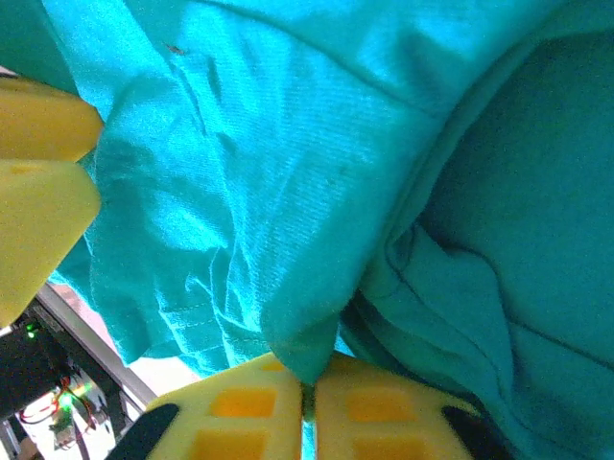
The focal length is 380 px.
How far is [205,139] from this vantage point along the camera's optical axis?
3.83 inches

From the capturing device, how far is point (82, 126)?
0.139 m

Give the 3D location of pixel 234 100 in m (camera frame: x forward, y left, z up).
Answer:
(0.080, 0.015, 0.028)

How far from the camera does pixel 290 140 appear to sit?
69 mm

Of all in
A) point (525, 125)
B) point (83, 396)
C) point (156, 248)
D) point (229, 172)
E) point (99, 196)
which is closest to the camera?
point (525, 125)

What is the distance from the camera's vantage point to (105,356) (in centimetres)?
26.8

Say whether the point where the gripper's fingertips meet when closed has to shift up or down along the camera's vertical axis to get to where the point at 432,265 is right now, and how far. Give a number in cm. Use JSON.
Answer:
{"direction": "up", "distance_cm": 2.7}

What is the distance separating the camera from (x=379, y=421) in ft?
0.199

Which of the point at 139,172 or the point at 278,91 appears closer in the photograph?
the point at 278,91

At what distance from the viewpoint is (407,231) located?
7.0 centimetres

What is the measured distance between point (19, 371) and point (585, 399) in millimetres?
365

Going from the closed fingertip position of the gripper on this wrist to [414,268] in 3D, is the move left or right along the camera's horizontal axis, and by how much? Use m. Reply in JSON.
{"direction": "right", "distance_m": 0.019}

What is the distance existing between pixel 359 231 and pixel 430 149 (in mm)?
17

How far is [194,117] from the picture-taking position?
0.319 ft

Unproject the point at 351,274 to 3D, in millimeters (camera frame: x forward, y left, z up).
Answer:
(64, -8, -8)

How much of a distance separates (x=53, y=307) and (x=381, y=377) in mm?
322

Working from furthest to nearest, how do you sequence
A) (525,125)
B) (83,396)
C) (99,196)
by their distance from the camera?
(83,396)
(99,196)
(525,125)

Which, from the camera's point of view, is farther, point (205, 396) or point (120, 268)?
point (120, 268)

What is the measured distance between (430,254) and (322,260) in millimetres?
21

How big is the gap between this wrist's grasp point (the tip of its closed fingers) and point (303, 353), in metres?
0.023

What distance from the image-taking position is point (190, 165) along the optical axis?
4.15 inches

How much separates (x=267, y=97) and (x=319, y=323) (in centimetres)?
4.5

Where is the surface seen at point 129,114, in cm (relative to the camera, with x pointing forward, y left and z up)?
(10.9, 5.1, 3.4)

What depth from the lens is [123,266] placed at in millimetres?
144

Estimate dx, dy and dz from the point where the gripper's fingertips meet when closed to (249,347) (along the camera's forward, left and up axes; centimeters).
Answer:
(2.9, 1.9, -0.5)

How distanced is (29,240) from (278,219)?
64mm

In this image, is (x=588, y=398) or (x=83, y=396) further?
(x=83, y=396)
